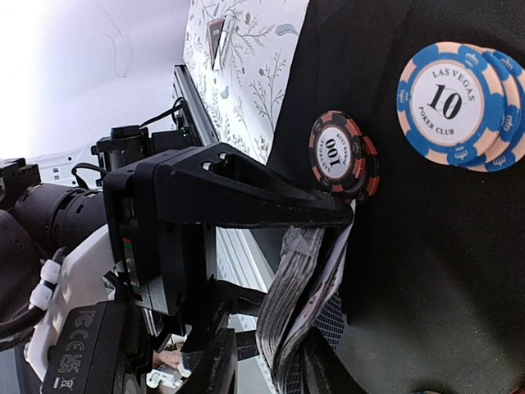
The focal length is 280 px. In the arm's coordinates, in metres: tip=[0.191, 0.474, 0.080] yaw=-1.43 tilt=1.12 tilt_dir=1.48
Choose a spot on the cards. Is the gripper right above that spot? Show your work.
Cards: pixel (284, 298)
Where the gripper would land: (267, 338)
Offset right in the picture ≈ -0.009 m, after correcting for the viewing angle (in raw pixels, the point is right of the landing spot)
Offset up in the picture ≈ 0.010 m
Picture right, in the arm's axes = (cos(yaw), sin(yaw)) = (cos(-1.43), sin(-1.43)) = (0.140, -0.990)
Picture up, in the arm's axes = (-sin(yaw), cos(yaw)) = (0.990, 0.140)
Move = offset right × picture right + offset up × picture up = -0.009 × (0.140, -0.990) + 0.010 × (0.990, 0.140) = (0.009, 0.010) m
Goal = tip + move = (0.191, 0.474) + (0.009, 0.010) = (0.200, 0.484) m
Length of the move = √(0.009² + 0.010²) = 0.013 m
Lined up (within 0.02 m)? 0.013 < 0.02, so yes
